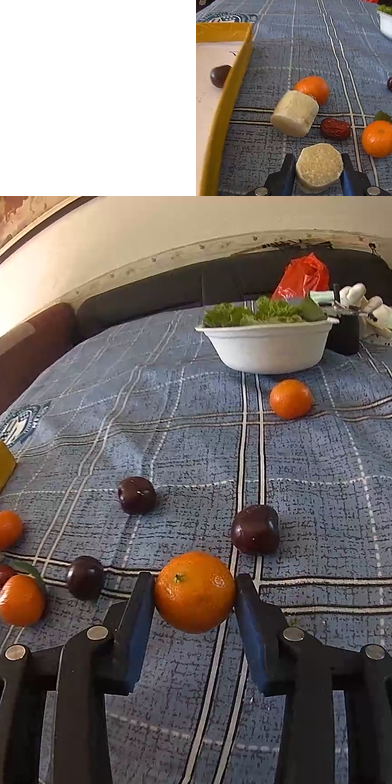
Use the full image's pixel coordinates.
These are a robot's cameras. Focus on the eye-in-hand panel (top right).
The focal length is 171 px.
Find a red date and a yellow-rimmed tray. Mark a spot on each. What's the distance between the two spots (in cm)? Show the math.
Red date: pixel (335, 129), depth: about 15.7 cm
Yellow-rimmed tray: pixel (236, 83), depth: about 16.1 cm
Difference in the image plane: about 11.0 cm
Depth difference = 16.1 - 15.7 = 0.4 cm
Total distance = sqrt(difference in the image plane^2 + depth difference^2) = sqrt(11.0^2 + 0.4^2) = 11.0 cm
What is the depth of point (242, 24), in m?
0.211
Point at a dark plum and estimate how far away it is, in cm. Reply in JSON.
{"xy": [220, 76], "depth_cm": 16.4}
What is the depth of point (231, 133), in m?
0.147
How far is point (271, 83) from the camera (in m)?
0.198
